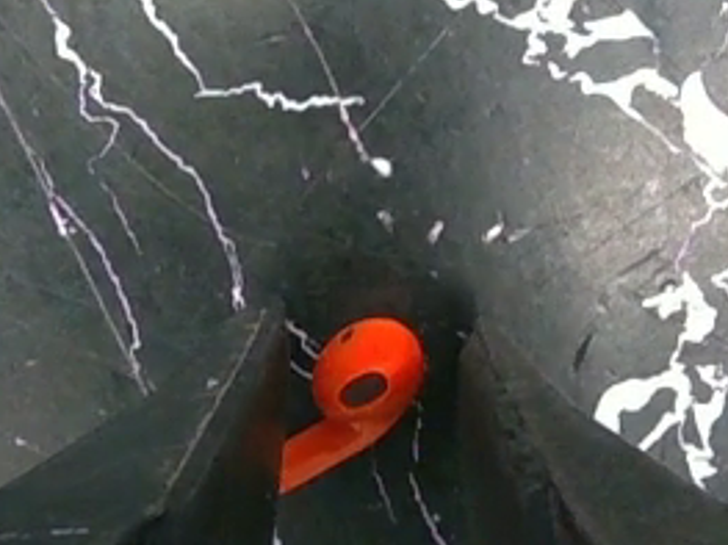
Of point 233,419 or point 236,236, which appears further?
point 236,236

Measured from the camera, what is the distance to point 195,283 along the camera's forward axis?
152 mm

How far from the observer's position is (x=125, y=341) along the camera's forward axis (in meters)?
0.15

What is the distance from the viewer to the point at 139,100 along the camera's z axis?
14.5cm

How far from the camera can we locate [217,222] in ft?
0.49

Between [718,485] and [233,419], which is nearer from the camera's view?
[233,419]

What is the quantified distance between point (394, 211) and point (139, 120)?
36 millimetres

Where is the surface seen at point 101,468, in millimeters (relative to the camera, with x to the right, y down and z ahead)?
(-21, 16, 90)

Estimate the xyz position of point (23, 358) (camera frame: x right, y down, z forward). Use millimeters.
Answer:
(-48, 12, 155)

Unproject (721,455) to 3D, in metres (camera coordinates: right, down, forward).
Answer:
(0.051, 0.026, 0.157)

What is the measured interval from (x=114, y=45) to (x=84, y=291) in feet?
0.11

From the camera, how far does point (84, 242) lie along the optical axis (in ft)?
0.49

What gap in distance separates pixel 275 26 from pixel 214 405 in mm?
58

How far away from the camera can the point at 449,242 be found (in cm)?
14.9

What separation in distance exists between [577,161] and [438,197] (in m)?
0.02

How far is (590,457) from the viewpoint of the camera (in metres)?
0.09

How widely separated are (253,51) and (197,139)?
0.01 metres

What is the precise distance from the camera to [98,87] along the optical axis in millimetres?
144

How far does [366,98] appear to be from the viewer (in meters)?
0.14

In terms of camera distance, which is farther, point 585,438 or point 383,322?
point 383,322

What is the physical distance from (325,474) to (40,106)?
2.57 inches
